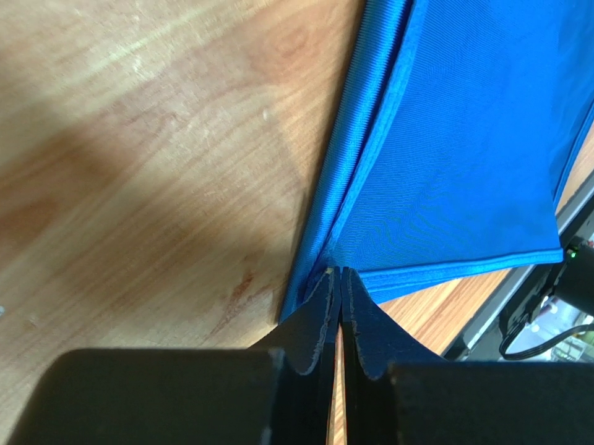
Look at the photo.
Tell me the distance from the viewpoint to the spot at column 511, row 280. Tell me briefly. Approximately 13.0in.
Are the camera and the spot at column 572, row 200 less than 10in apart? no
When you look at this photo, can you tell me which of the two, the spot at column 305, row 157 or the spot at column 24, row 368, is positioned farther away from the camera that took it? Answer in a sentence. The spot at column 305, row 157, it's more distant.
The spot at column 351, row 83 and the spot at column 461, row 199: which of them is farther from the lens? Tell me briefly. Looks like the spot at column 461, row 199.
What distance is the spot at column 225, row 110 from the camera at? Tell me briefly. 3.9in.
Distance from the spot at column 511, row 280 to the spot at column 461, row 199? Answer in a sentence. They're about 7.3in apart.
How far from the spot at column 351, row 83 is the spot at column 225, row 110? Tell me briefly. Roughly 1.6in.
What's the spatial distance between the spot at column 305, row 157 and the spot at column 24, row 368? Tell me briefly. Approximately 3.4in.
